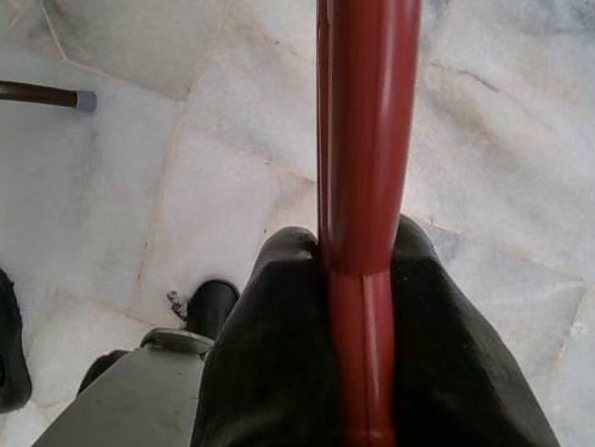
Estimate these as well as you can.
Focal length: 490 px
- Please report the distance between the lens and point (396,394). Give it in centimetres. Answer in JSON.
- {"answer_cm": 6.2}
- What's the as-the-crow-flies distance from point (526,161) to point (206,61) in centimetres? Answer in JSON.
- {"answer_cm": 44.5}
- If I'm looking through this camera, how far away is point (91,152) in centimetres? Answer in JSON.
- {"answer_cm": 62.5}
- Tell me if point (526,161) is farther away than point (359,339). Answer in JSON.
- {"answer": true}
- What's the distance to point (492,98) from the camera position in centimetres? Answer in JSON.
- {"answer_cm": 67.4}
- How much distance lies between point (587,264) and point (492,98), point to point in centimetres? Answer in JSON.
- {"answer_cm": 25.8}
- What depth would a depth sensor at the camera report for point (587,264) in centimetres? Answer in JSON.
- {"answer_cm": 68.5}
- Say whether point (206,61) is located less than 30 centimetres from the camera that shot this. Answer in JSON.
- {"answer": false}
